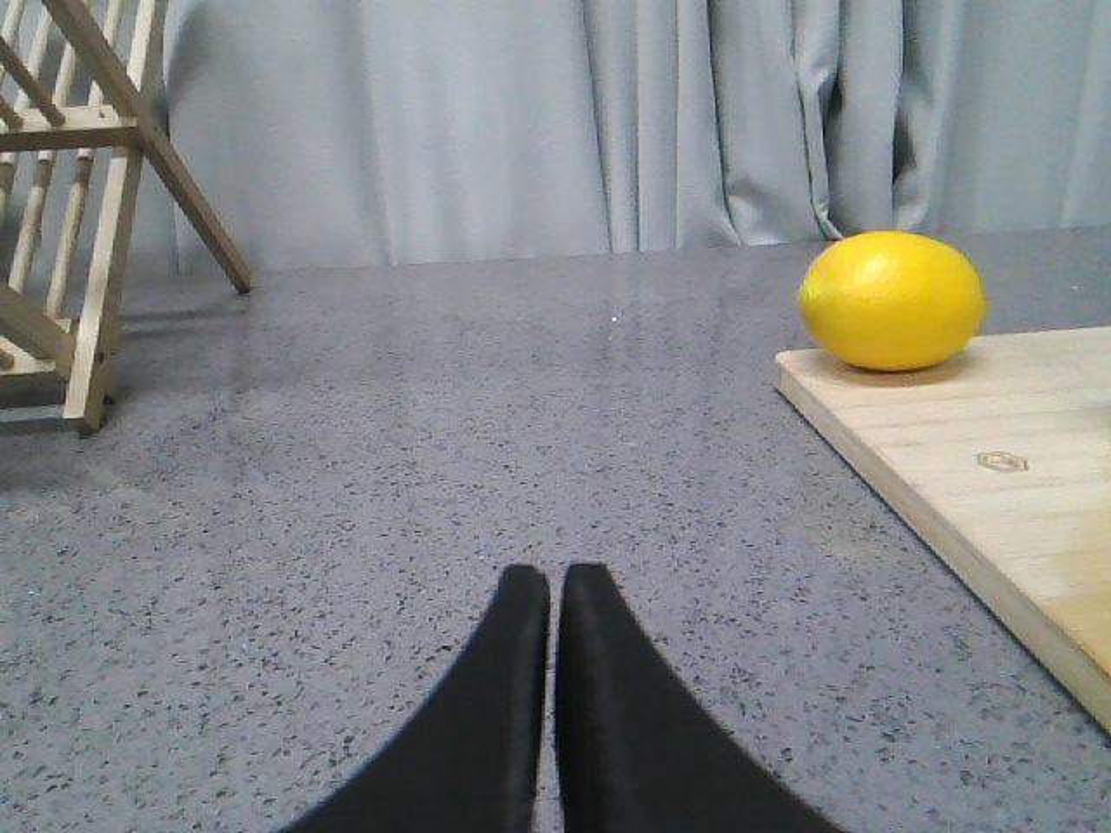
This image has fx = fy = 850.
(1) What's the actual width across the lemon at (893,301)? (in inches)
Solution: 3.2 in
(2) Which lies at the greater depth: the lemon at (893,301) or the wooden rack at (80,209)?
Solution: the wooden rack
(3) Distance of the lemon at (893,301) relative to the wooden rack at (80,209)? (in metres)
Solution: 0.444 m
